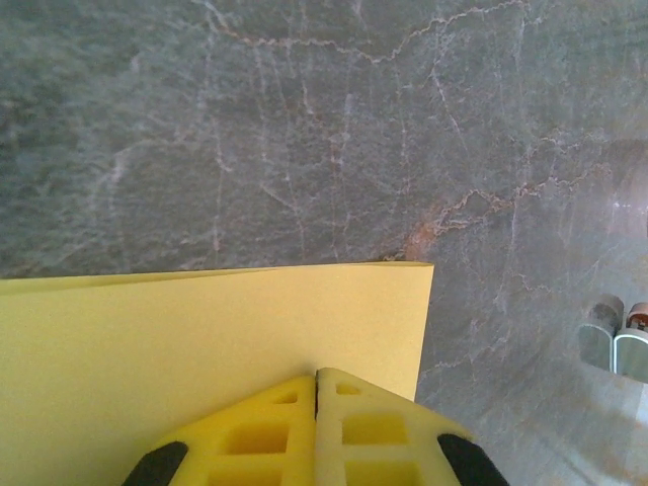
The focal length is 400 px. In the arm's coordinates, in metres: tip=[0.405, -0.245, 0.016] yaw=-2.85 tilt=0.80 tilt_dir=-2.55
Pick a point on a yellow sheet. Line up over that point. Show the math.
Yellow sheet: pixel (115, 359)
Spot straight below the gripper: (318, 388)
Error right in the picture ~ -0.043 m
Error up in the picture ~ 0.024 m
Picture right, in the arm's axes = (cos(yaw), sin(yaw)) = (cos(-2.85), sin(-2.85)) = (-0.958, -0.287)
Picture up, in the arm's axes = (-sin(yaw), cos(yaw)) = (0.287, -0.958)
Move = error right * picture right + error up * picture up = -0.043 * (-0.958, -0.287) + 0.024 * (0.287, -0.958) = (0.048, -0.011) m
Target = tip + move = (0.405, -0.245) + (0.048, -0.011) = (0.453, -0.256) m
Length of the move = sqrt(0.048**2 + (-0.011)**2) = 0.049 m
Lined up to begin with (within 0.02 m)? 0.049 >= 0.02, so no
